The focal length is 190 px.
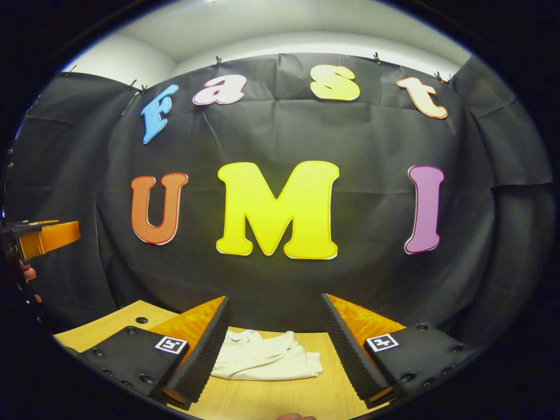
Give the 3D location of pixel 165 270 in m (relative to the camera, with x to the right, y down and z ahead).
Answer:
(-0.433, 0.257, 0.576)

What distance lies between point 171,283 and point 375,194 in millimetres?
775

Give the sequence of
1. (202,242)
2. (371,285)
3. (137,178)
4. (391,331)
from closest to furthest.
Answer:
(391,331), (371,285), (202,242), (137,178)

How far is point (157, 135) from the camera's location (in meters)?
0.624

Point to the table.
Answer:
(281, 396)

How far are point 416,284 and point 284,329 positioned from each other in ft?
1.577

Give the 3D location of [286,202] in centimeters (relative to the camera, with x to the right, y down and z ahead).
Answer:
(1.8, -2.4, 50.7)

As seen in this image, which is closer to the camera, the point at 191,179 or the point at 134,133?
the point at 191,179

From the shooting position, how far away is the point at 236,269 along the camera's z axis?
532 mm

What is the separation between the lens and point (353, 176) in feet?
1.600

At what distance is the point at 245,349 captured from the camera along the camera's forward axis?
423mm

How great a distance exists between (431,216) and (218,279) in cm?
72.0

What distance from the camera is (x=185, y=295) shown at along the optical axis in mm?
565

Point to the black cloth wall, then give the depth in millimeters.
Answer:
(275, 134), 541 millimeters

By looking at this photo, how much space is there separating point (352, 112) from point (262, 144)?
0.332 m

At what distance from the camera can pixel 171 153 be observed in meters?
0.602

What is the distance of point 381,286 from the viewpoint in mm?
470

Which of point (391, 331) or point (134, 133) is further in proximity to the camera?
point (134, 133)

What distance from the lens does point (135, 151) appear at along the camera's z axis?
25.13 inches
